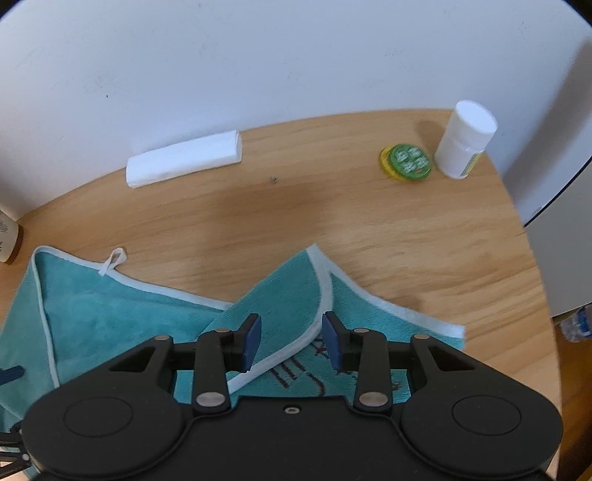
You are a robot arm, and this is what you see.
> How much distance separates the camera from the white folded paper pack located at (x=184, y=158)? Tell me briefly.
It's roughly 9.4 inches from the lens.
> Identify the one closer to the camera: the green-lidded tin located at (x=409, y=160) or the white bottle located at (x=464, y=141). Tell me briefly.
The white bottle is closest.
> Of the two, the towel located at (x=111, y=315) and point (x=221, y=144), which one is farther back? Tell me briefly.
Point (x=221, y=144) sits farther back.
